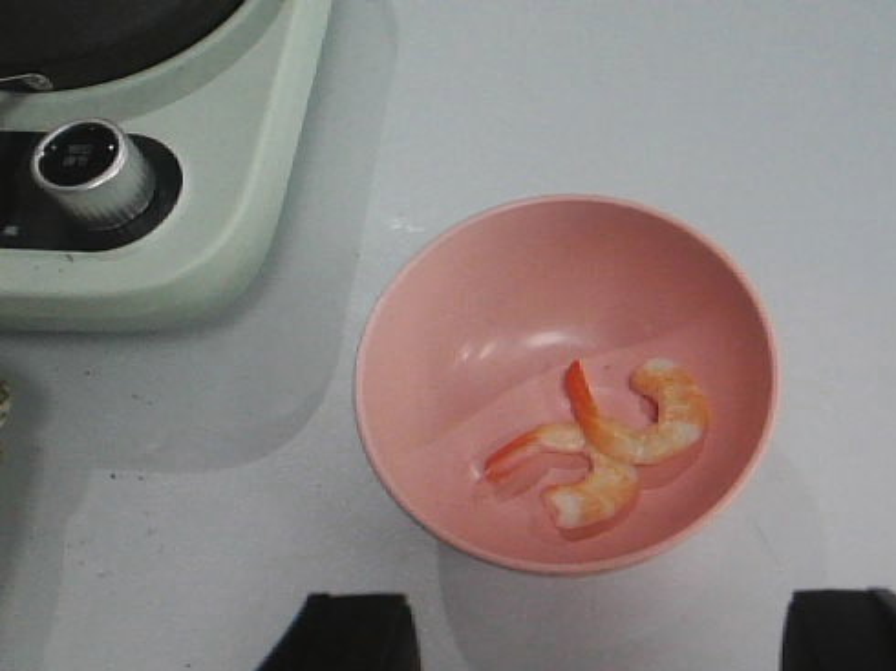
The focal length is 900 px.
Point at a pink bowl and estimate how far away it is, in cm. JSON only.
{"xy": [458, 311], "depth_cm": 32.0}
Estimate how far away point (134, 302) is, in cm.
30.9
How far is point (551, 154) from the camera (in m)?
0.399
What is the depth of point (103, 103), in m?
0.336
